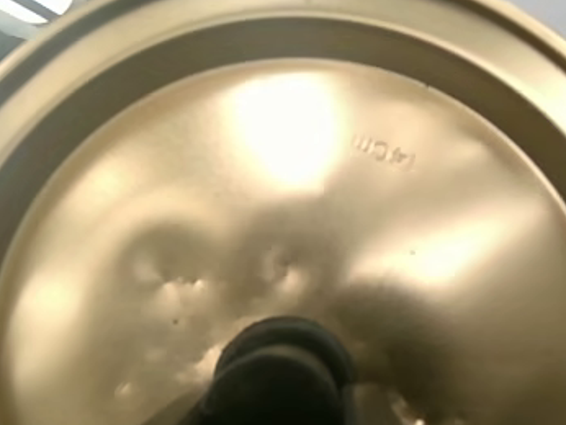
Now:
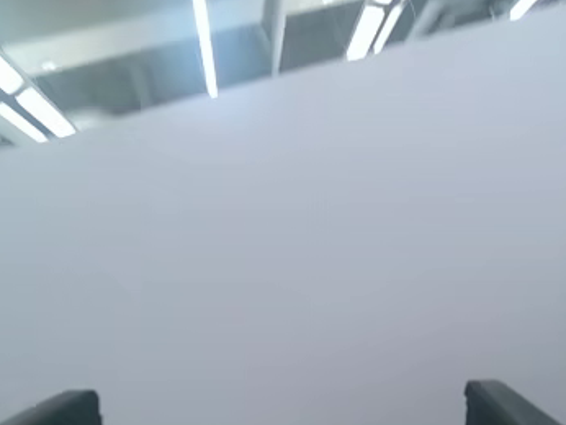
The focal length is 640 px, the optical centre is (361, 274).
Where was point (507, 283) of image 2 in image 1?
out of view
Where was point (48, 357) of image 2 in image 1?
hidden
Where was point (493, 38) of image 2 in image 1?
out of view
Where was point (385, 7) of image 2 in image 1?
out of view
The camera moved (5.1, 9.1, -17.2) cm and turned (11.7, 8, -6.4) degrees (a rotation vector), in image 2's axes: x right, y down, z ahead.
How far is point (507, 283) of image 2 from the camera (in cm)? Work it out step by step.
Same point in image 1: out of view, so can't triangulate
Depth by eye ≈ 60.6 cm
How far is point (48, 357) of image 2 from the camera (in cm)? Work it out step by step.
Same point in image 1: hidden, so can't triangulate
Depth by eye ≈ 60.1 cm
